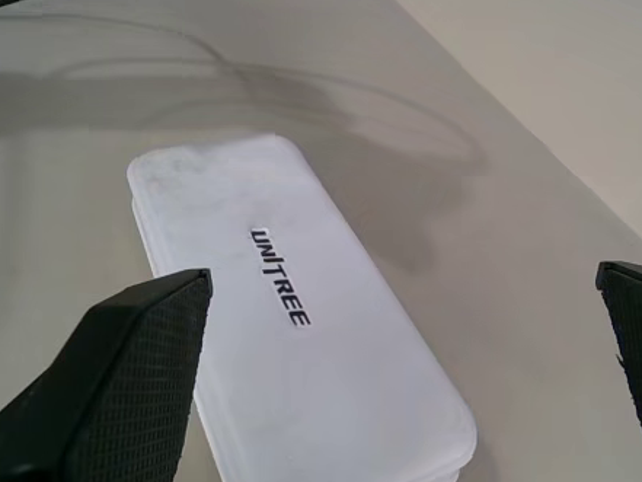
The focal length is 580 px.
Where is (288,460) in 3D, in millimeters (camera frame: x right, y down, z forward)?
(-10, 70, 182)

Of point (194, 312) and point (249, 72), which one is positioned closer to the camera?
point (194, 312)

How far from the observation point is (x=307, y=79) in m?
0.423

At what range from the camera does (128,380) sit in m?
0.069

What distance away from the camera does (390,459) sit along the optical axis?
0.612 feet

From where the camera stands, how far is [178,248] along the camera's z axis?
0.243 m

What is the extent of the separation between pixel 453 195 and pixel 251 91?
15.8 centimetres

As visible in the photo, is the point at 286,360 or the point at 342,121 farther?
the point at 342,121

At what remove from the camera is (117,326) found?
7.3 centimetres

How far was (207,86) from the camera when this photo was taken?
0.395 m

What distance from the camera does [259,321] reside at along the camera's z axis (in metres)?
0.220

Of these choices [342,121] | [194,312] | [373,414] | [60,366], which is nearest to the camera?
[60,366]

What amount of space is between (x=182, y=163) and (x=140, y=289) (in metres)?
0.202

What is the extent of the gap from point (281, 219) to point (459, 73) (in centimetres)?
28.0

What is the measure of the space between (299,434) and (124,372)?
130 millimetres

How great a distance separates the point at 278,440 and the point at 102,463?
0.131m

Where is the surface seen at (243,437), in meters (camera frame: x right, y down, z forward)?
(-0.025, 0.063, 0.186)

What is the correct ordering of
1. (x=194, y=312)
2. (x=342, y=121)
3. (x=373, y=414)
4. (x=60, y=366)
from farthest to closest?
(x=342, y=121)
(x=373, y=414)
(x=194, y=312)
(x=60, y=366)

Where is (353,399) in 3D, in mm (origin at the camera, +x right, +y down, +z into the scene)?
(11, 55, 200)

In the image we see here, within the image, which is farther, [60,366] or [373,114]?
[373,114]

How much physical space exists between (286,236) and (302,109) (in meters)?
0.161

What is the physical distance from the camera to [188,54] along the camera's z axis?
1.380ft

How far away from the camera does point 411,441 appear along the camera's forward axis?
191mm
